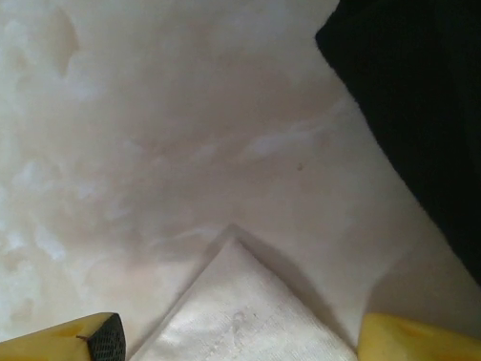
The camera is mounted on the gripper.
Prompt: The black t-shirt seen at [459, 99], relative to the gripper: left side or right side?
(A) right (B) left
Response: A

